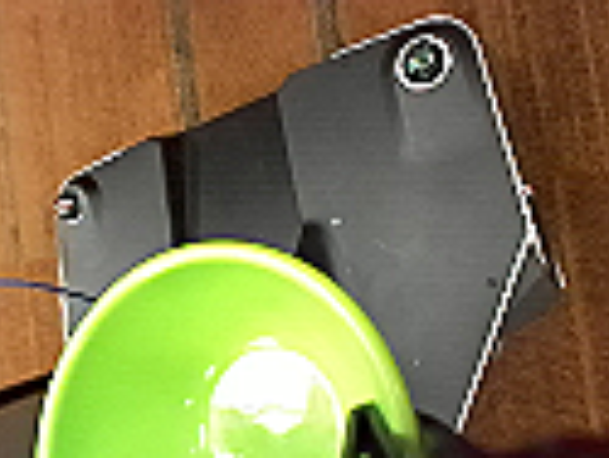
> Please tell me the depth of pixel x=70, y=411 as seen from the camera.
~0.143 m
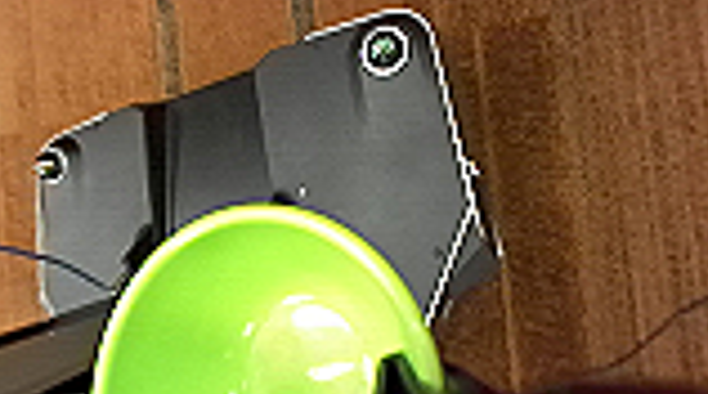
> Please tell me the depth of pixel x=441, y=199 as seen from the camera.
~0.432 m
